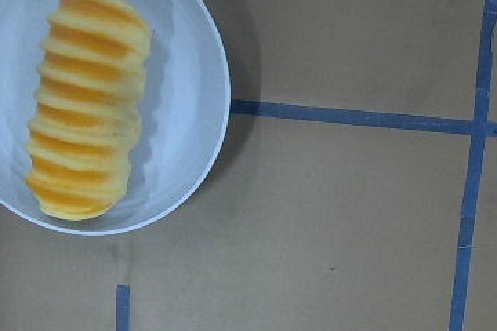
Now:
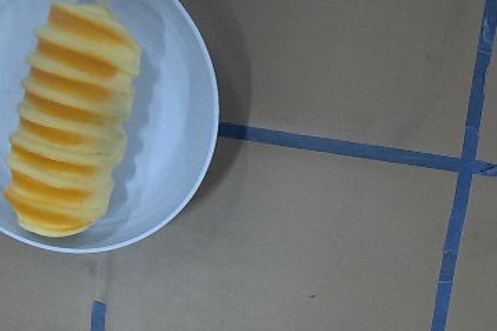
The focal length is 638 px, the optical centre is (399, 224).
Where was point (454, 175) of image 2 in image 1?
[467, 139]
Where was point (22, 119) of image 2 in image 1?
[39, 104]
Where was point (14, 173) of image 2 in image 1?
[34, 158]
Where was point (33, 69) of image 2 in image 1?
[47, 54]
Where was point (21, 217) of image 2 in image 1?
[43, 202]
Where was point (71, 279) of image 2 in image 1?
[94, 264]
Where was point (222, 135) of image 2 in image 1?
[235, 112]
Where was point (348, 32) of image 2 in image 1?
[354, 1]
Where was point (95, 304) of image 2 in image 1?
[119, 287]
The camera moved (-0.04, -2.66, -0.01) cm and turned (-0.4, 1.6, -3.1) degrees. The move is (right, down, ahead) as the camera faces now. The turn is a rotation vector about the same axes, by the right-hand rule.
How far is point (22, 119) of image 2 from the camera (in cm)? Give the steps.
In image 1: (39, 104)
Lens distortion: small
Corrected for the turn = (39, 104) rotated by (0.4, -1.6, 3.1) degrees = (22, 77)
Disparity in y = 77 - 119 = -42 px
Pixels from centre = 77 - 224 = -147 px
Depth = (focal length * move down - pixels from centre * move ahead) / disparity = (638 * (-2.66) - (-147) * (-0.01)) / (-42) = (-1697.08 - 1.47) / (-42) = -1698.55 / (-42) = 40.4 cm
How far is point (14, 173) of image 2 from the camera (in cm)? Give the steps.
In image 1: (34, 158)
Lens distortion: small
Corrected for the turn = (34, 158) rotated by (0.4, -1.6, 3.1) degrees = (14, 132)
Disparity in y = 132 - 173 = -41 px
Pixels from centre = 132 - 224 = -92 px
Depth = (focal length * move down - pixels from centre * move ahead) / disparity = (638 * (-2.66) - (-92) * (-0.01)) / (-41) = (-1697.08 - 0.92) / (-41) = -1698 / (-41) = 41.4 cm
